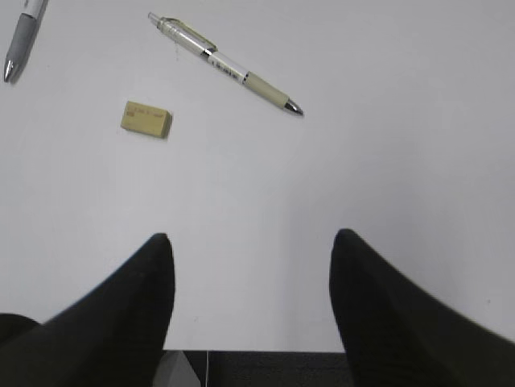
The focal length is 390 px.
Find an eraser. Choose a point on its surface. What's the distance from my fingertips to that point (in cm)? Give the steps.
Where the fingertips would meet: pixel (255, 261), depth ≈ 12.1 cm
Eraser: pixel (145, 118), depth ≈ 30.5 cm
Ahead = object depth - fingertip depth = 30.5 - 12.1 = 18.4 cm
Right of the fingertips ≈ -8.7 cm
Down from the fingertips ≈ -7.2 cm
Total distance = sqrt(ahead^2 + right^2 + down^2) = sqrt(18.4^2 + (-8.7)^2 + (-7.2)^2) = 21.6 cm
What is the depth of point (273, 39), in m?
0.327
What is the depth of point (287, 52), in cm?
32.7
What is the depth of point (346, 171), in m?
0.320
